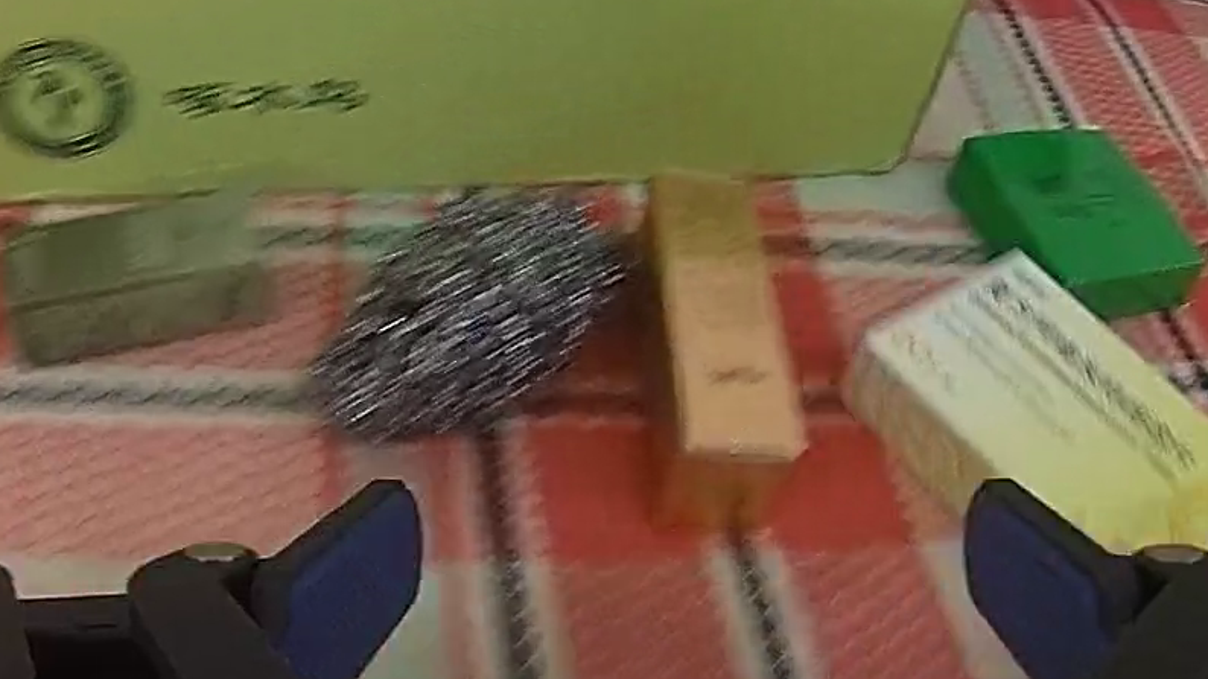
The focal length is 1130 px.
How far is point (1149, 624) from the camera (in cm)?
8.8
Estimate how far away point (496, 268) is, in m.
0.222
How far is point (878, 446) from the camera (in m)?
0.259
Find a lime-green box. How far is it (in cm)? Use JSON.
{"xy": [440, 32], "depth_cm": 25.2}
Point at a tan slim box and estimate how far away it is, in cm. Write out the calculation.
Pixel: (726, 411)
Opposite edges: (657, 352), (786, 347)
Size in pixels = sqrt((786 - 657)**2 + (352 - 347)**2) = 129 px
True size ~ 2.7 cm
Distance from the camera = focal length * true size / size in pixels = 1130 * 2.7 / 129 = 23.7 cm
